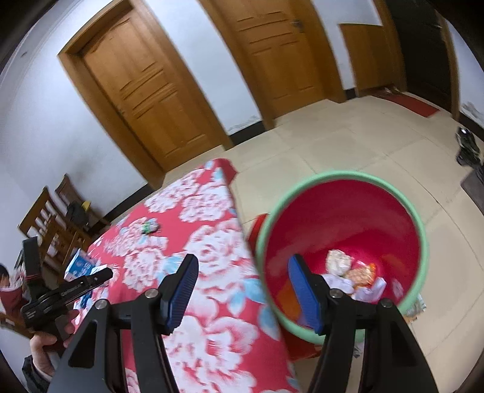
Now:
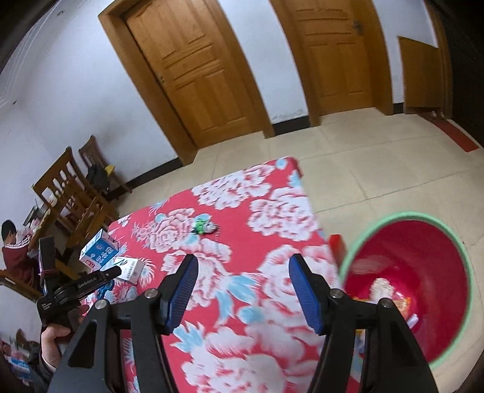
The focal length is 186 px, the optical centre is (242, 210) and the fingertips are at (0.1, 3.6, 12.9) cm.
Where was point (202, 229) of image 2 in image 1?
[148, 229]
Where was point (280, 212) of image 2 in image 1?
[203, 202]
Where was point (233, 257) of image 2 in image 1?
[168, 244]
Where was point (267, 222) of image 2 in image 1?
[193, 212]
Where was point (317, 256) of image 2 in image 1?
[226, 228]
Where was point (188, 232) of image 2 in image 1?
[140, 235]
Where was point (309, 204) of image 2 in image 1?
[225, 191]
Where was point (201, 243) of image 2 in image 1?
[149, 240]
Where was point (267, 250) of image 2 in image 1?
[190, 232]
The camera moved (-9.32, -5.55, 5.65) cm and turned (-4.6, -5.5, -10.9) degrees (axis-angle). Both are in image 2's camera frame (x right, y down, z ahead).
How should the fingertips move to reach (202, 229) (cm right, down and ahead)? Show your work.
In image 1: (148, 229)
Lens distortion: too large to triangulate
Depth by eye ≈ 30.5 cm
Right of the camera ≈ -6.7 cm
Down from the camera ≈ 3.2 cm
Offset = (right, down, depth) - fingertips = (-6.7, 3.2, 30.5) - (0.1, 3.6, 12.9) = (-6.8, -0.4, 17.6) cm
If I closed now, would that point be between the fingertips? no
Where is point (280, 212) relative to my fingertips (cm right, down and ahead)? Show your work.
In image 1: (203, 202)
Lens distortion: small
Corrected for the turn = (203, 202) rotated by (4.6, 5.5, 10.9) degrees = (225, 182)
Disparity in x = 225 - 280 = -55 px
Pixels from centre = 225 - 242 = -17 px
Depth = (focal length × move right - pixels from centre × move ahead) / disparity = (186 × (-9.32) - (-17) × 5.65) / (-55) = (-1733.52 - (-96.05)) / (-55) = -1637.47 / (-55) = 29.8 cm
Right of the camera = (x - centre x) × depth / focal length = (280 - 242) × 29.8 / 186 = 6.1 cm
Down from the camera = (y - centre y) × depth / focal length = (212 - 210) × 29.8 / 186 = 0.3 cm
Offset = (right, down, depth) - fingertips = (6.1, 0.3, 29.8) - (0.1, 3.6, 12.9) = (6.0, -3.3, 16.9) cm
If I closed now, would that point be between the fingertips? no
